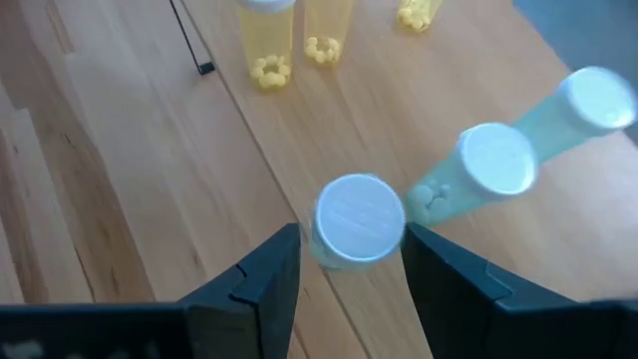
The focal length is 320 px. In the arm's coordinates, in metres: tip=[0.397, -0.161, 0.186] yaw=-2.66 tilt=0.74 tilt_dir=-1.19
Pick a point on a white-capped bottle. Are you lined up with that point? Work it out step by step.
White-capped bottle: pixel (357, 222)
Going straight down, the gripper lands at: (356, 234)
Offset right in the picture ≈ -0.004 m
Offset up in the picture ≈ -0.001 m
Picture right, in the arm's axes = (cos(yaw), sin(yaw)) = (cos(-2.66), sin(-2.66)) = (-0.886, -0.463)
Picture up, in the arm's axes = (-sin(yaw), cos(yaw)) = (0.463, -0.886)
Move = offset right * picture right + offset up * picture up = -0.004 * (-0.886, -0.463) + (-0.001) * (0.463, -0.886) = (0.003, 0.003) m
New position = tip + move = (0.397, -0.161) + (0.003, 0.003) = (0.400, -0.158) m
Distance to move = sqrt(0.003^2 + 0.003^2) = 0.004 m
Lined up (within 0.02 m)? 0.004 < 0.02, so yes
